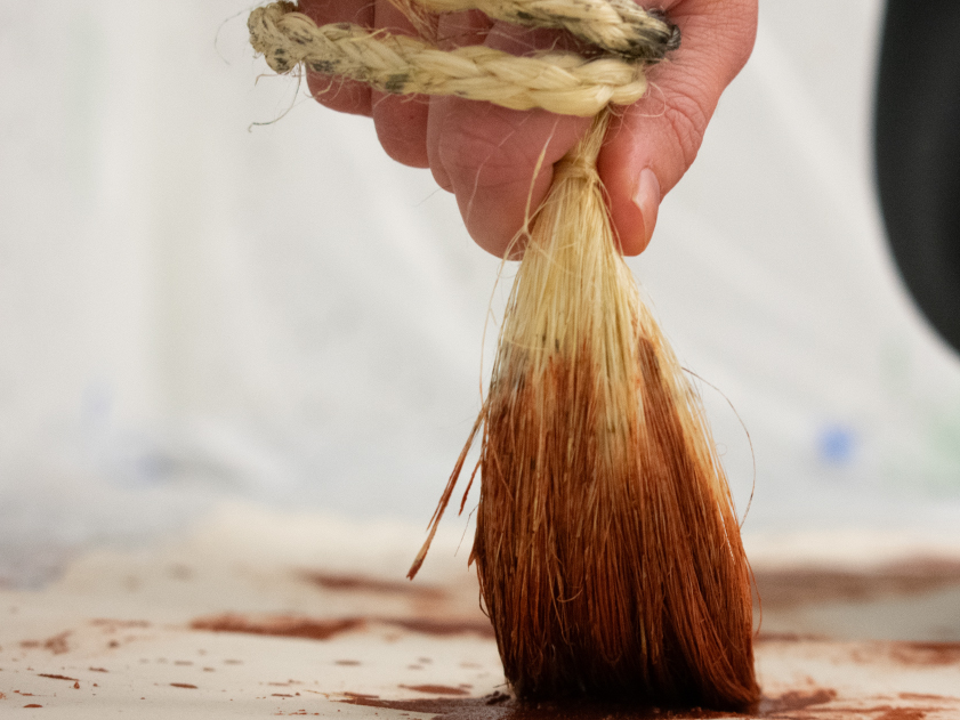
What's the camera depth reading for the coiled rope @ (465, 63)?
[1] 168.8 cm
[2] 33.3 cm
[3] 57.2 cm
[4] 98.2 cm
[2] 33.3 cm
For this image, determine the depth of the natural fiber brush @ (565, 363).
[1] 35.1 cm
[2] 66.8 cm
[1] 35.1 cm
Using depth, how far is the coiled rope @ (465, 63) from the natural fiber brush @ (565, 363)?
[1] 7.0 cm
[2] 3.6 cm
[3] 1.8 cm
[1] 7.0 cm
